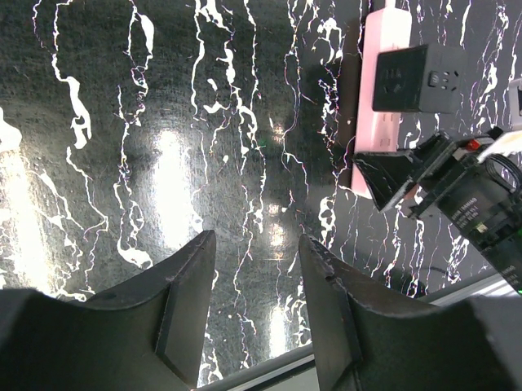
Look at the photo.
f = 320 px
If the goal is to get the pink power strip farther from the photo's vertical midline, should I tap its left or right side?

Left

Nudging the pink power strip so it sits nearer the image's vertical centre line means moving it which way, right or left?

Left

